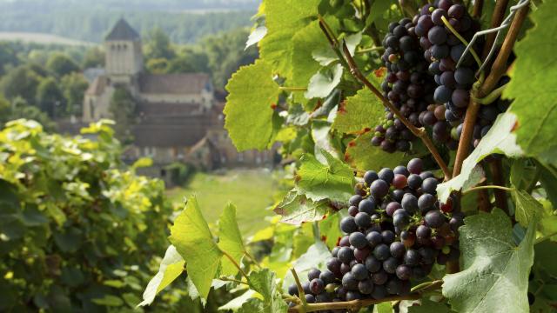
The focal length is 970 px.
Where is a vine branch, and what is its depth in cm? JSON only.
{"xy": [380, 96], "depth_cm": 83.5}
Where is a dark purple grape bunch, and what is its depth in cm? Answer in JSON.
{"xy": [388, 238], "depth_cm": 82.9}
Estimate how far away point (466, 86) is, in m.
0.83
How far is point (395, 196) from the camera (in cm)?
83.0
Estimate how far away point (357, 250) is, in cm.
83.0
